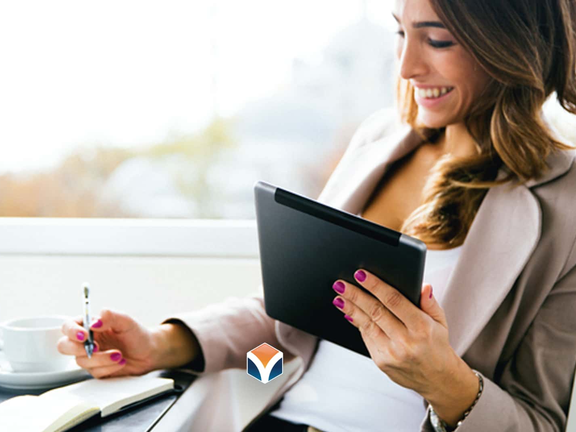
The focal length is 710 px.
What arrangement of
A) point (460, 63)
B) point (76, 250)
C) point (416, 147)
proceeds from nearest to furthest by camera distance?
point (460, 63) < point (416, 147) < point (76, 250)

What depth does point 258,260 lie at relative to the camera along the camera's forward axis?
1.74 metres

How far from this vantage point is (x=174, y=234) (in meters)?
1.76

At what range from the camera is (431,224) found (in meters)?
1.17

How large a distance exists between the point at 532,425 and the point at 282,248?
16.8 inches

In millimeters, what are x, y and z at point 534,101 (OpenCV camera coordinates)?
(385, -179, 1126)

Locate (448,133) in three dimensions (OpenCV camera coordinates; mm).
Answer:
(293, -151, 1310)

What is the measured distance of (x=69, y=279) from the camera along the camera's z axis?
5.80ft

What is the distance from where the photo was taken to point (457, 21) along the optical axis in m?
1.07

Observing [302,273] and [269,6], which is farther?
[269,6]

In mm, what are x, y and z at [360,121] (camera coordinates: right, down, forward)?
(192, -253, 1904)

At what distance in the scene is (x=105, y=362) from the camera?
1.06 m

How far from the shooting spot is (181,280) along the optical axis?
68.8 inches

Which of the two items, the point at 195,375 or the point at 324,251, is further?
the point at 195,375

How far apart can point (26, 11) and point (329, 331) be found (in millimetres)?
1350

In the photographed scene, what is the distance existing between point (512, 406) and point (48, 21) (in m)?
1.51

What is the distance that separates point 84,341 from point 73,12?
3.66 ft

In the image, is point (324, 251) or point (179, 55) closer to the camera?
point (324, 251)

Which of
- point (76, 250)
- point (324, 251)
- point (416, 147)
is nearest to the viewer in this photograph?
point (324, 251)

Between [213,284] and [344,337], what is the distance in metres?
0.80

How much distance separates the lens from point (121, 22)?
1862mm

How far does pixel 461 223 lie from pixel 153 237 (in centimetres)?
87

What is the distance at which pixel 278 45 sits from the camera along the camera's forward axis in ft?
6.12
